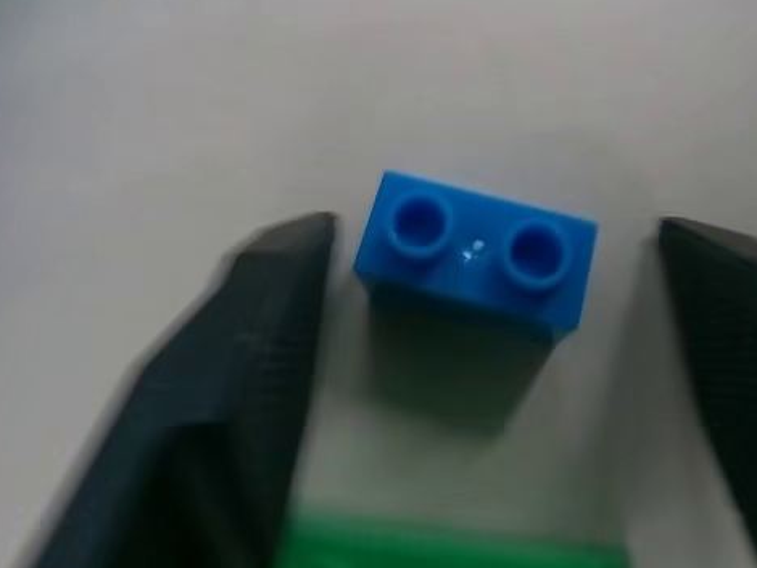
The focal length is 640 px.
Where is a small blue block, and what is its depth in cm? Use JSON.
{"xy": [443, 246], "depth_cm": 8.7}
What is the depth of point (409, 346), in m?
0.10
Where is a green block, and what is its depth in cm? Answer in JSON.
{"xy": [326, 547], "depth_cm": 8.3}
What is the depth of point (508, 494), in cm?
9.3
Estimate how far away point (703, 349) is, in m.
0.09
